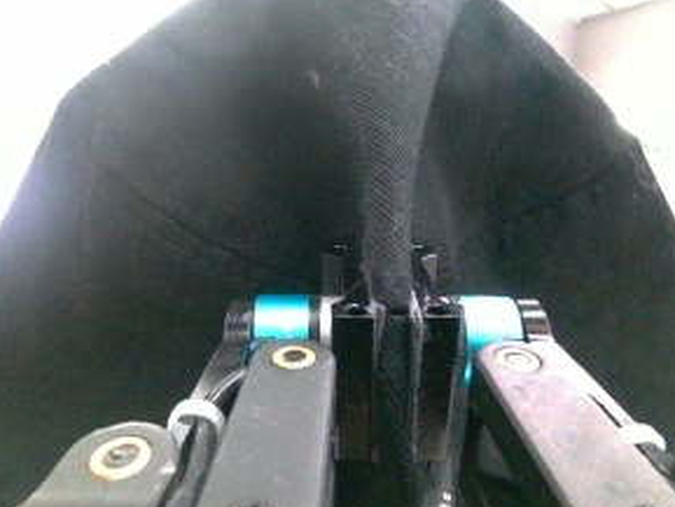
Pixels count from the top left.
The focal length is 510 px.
closest to cam between the spot at (92, 318) and the spot at (477, 332)? Answer in a sentence. Answer: The closer one is the spot at (477, 332).
what is distance of the spot at (110, 342) to the camera
Measure in meters. Round it. Tell me briefly. Answer: 0.11 m.
How far off is the spot at (106, 363) from whoever took this picture (meters)? Round it. Tell me briefly. Answer: Depth: 0.12 m.
